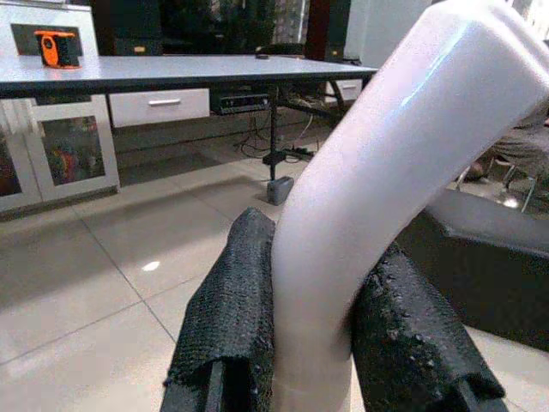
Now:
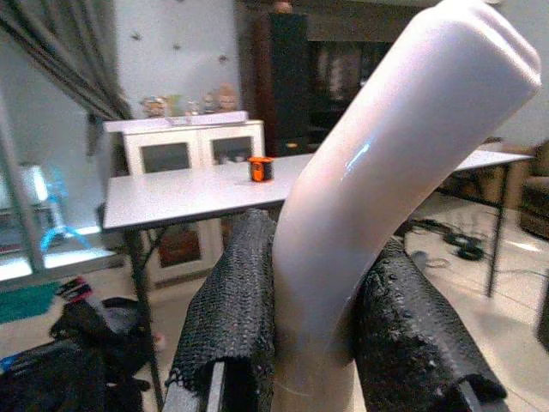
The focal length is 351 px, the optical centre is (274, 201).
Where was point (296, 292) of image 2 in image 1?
moved
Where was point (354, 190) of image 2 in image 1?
moved
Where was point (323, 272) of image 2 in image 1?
moved
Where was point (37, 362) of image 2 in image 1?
out of view
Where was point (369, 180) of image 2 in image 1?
moved
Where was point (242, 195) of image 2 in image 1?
[18, 73]
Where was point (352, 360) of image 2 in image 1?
on the gripper
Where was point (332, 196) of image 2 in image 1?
moved
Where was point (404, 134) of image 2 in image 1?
moved
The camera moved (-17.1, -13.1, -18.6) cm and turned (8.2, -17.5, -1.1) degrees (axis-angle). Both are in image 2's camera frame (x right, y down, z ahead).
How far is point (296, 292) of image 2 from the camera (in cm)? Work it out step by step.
Match in image 1: it moved, so can't triangulate
Depth ≈ 7.0 cm
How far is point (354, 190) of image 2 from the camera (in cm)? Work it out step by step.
Match in image 1: it moved, so can't triangulate
Depth ≈ 6.4 cm
